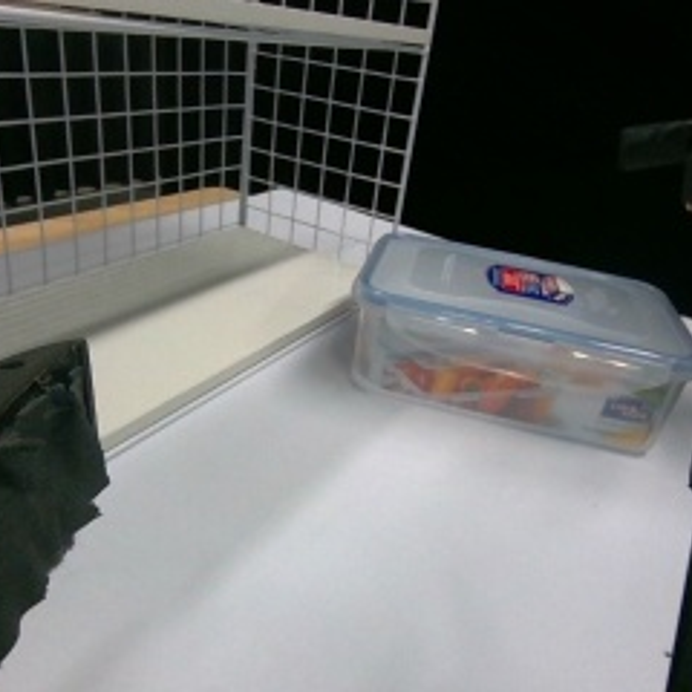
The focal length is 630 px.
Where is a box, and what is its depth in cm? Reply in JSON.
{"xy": [546, 347], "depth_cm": 33.3}
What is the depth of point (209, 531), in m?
0.268
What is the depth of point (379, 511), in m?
0.293
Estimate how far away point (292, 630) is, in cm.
23.1
